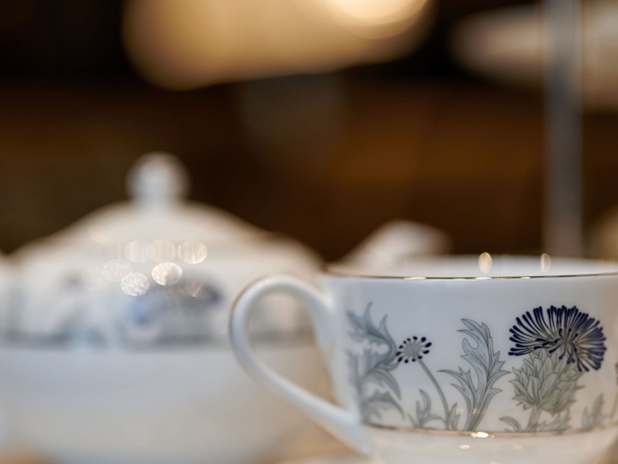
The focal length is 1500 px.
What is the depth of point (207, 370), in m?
0.497
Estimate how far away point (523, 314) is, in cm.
41.5
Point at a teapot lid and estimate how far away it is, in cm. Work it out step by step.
Position in the image: (159, 211)
Endpoints: (52, 237), (266, 232)
Size in pixels = √((266 - 52)² + (237 - 232)²) = 214 px
Actual size ≈ 7.8 cm
Distance = focal length · actual size / size in pixels = 1500 · 7.8 / 214 = 54.7 cm
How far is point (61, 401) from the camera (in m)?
0.499
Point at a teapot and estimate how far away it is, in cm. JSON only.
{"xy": [111, 336], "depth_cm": 49.7}
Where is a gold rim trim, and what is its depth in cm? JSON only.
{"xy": [411, 276], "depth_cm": 42.1}
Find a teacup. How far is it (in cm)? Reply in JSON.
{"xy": [471, 372], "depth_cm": 41.8}
